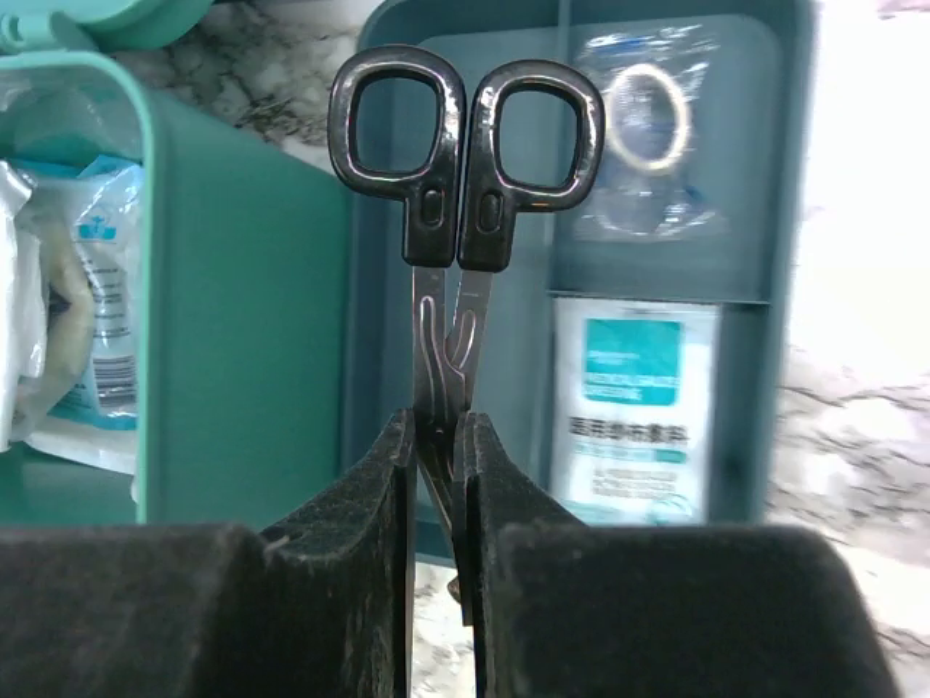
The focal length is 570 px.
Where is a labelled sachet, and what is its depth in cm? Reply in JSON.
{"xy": [632, 407], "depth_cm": 21.6}
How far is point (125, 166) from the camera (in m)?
0.23
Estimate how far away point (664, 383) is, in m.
0.21
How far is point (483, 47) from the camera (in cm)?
22.8
